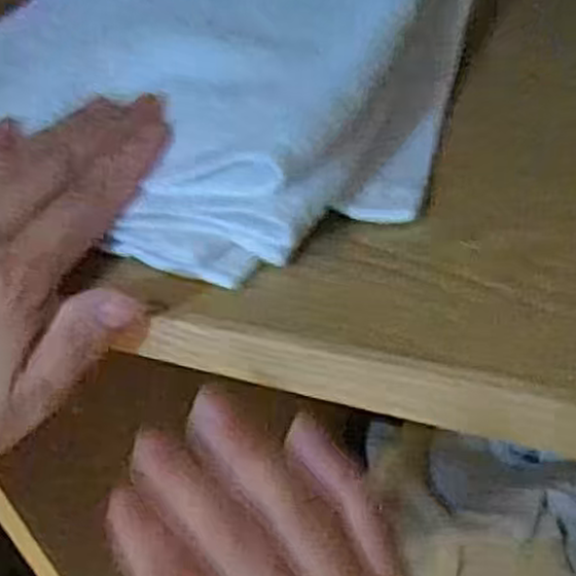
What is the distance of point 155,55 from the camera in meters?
0.306

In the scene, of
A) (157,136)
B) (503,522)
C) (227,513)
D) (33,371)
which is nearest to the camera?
(227,513)

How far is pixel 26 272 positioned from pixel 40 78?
0.097 meters

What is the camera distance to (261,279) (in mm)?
249

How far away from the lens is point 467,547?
0.769m

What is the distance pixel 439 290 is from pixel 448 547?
610 millimetres

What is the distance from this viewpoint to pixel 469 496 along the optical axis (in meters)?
0.794

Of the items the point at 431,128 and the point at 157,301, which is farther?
the point at 431,128

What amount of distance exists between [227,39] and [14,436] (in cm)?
16.7

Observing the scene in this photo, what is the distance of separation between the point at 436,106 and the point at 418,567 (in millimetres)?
594

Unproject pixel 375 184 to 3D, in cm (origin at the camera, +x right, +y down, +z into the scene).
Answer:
(3.0, -3.5, 27.1)

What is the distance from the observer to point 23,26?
1.097ft

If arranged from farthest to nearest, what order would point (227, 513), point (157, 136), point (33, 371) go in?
1. point (157, 136)
2. point (33, 371)
3. point (227, 513)

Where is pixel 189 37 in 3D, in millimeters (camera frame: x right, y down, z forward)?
(-38, -96, 309)

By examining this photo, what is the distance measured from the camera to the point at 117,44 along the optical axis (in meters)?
0.313

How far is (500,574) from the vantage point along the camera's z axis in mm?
751

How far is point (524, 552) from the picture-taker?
753 mm

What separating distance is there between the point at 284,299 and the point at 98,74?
0.124 meters

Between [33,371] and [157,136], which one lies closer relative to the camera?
[33,371]

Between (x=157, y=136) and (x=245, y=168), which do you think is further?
(x=157, y=136)

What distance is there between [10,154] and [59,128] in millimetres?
20

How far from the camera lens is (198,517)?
210 mm

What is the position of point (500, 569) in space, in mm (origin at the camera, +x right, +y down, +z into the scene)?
(211, 279, 753)
